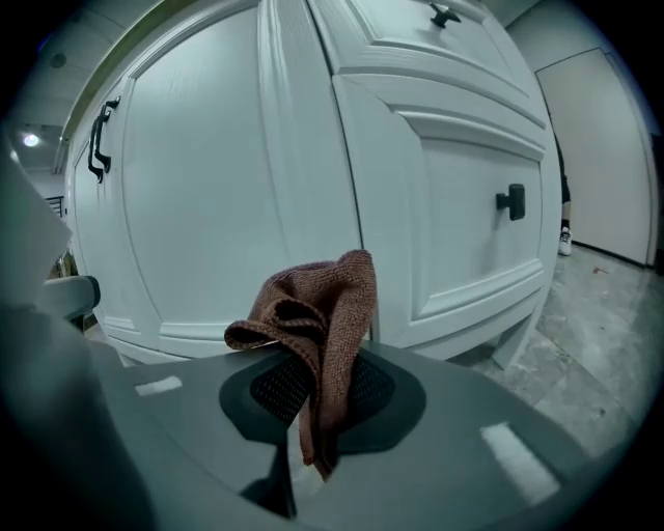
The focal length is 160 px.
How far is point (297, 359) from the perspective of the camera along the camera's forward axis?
0.08 m

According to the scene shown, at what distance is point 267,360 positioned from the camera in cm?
6.4

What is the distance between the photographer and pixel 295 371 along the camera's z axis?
79 mm

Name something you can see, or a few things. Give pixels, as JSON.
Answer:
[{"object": "cabinet", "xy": [206, 187]}, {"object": "cloth", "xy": [327, 300]}]

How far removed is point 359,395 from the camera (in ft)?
0.25

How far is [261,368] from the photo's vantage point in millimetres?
57

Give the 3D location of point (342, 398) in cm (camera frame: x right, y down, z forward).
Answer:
(0.8, 8.2, 7.5)

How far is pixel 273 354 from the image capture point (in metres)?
0.07

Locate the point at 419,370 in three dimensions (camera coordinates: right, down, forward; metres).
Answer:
(0.039, 0.048, 0.055)

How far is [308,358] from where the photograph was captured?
79 mm

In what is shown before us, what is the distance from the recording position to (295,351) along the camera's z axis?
0.248 ft
